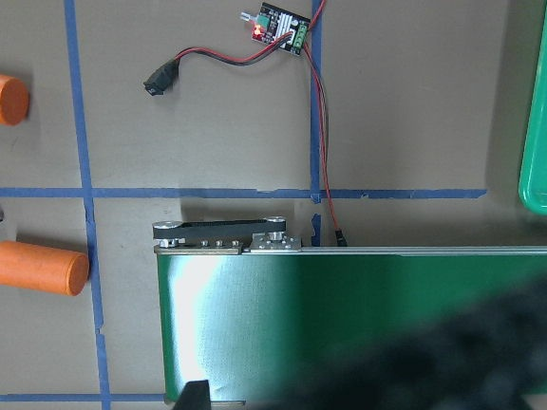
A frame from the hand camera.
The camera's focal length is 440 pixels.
### Compared with the jaws, is the orange cylinder at (x=30, y=266) on the left or the right?
left

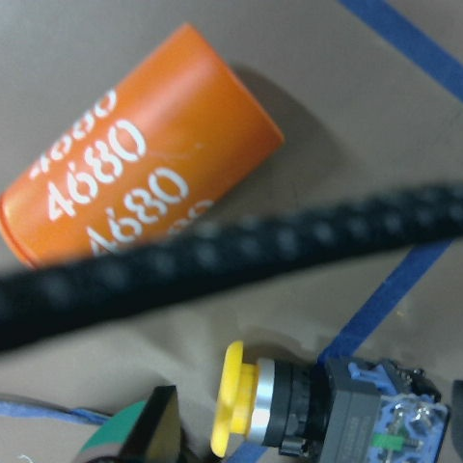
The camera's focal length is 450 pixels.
### Compared with the jaws, is the orange cylinder at (x=172, y=137) on the left or the right?
left

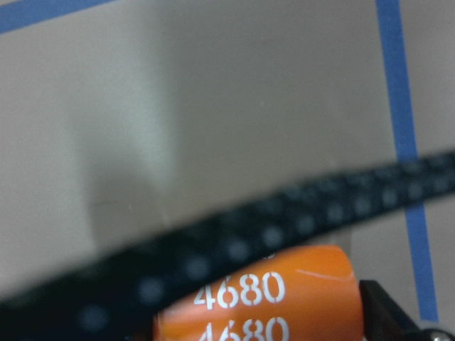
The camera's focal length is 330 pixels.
### Compared with the jaws, is the orange cylinder at (x=299, y=295) on the left or the right?
right

